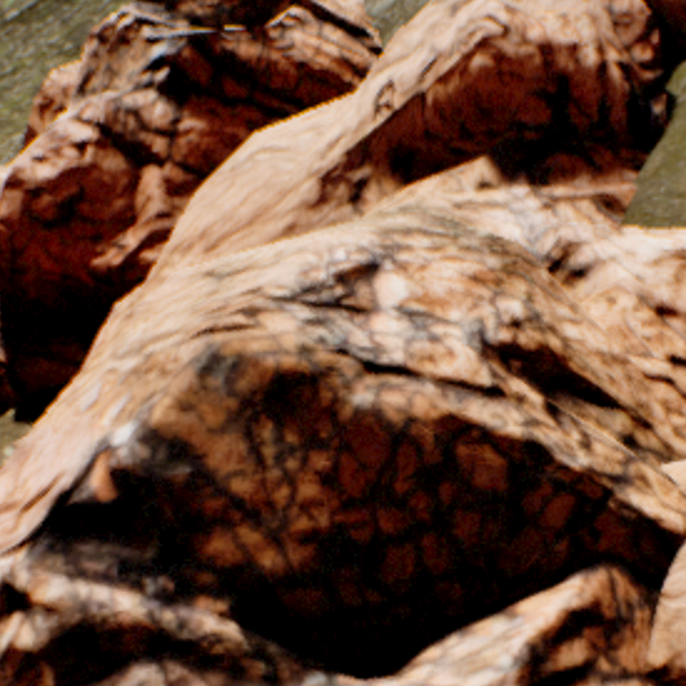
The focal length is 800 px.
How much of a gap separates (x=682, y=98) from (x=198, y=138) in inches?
550

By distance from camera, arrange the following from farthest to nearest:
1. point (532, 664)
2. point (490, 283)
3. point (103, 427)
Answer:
point (490, 283) > point (103, 427) > point (532, 664)

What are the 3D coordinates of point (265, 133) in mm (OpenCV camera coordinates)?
(-2172, -5726, 25226)

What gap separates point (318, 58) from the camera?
28880 millimetres

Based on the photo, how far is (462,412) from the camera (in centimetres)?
867

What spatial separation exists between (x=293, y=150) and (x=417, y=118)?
4538 mm

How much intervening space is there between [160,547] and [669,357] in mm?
8819

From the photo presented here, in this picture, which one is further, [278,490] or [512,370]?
[512,370]

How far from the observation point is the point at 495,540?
806 cm

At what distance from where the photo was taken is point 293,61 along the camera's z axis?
28.4 m

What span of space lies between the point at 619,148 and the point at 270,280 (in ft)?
37.4

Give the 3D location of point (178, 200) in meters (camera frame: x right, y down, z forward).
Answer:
(-4.85, -3.91, 25.58)

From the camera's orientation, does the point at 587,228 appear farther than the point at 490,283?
Yes

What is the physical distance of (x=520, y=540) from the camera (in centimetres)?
805

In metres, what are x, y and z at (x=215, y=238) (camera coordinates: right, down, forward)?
(-3.25, -2.46, 21.97)

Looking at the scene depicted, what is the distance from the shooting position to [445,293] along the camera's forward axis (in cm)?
1046

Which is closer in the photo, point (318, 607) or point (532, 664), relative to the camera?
point (532, 664)

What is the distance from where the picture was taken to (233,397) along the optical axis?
8587 millimetres

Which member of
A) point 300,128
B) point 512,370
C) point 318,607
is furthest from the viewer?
point 300,128

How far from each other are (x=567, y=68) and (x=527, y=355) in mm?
10678

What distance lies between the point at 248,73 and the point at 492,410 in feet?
70.4

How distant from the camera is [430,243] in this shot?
11989 millimetres

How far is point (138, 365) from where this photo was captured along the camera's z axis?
32.7 ft
